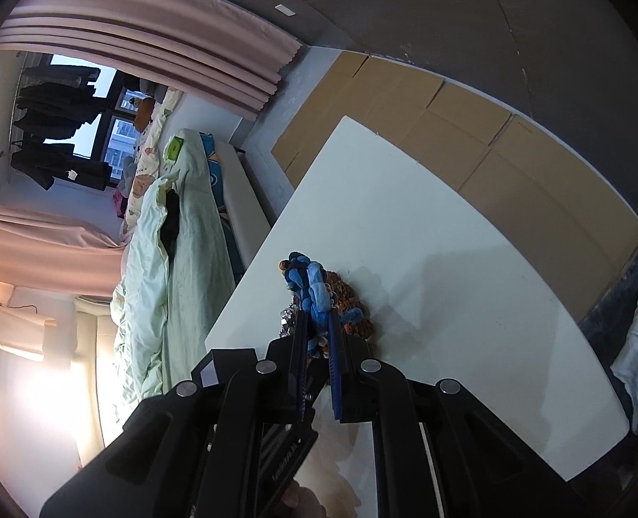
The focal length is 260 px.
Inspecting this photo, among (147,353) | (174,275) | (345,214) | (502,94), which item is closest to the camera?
(345,214)

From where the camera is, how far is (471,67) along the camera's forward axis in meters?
0.433

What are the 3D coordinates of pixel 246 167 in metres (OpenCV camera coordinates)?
(-0.438, -0.550, 1.440)

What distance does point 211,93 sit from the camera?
1.184 meters

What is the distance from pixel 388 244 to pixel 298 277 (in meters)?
0.090

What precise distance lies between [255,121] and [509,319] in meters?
1.813

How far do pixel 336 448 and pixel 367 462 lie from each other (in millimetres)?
36

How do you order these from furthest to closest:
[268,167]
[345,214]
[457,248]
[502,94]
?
[268,167] → [502,94] → [345,214] → [457,248]

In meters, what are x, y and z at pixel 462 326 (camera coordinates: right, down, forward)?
(0.090, 0.043, 0.140)

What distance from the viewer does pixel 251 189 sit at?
112.8 cm

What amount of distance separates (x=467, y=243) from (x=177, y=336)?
0.719 m

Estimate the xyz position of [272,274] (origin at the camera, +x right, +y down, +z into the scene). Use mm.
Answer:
(-55, 19, 305)

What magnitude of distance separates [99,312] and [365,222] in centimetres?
281.5

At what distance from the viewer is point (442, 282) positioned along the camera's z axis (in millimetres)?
155

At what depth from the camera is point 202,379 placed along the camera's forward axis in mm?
299

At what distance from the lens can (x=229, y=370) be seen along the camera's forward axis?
26.9 centimetres

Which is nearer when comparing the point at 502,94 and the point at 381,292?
the point at 381,292

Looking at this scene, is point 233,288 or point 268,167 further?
point 268,167

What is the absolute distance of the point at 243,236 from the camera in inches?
31.77

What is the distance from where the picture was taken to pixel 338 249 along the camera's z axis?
23.1cm

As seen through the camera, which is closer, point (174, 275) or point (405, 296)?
point (405, 296)

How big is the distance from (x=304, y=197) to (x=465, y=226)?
179 millimetres

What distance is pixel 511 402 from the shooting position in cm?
10.3
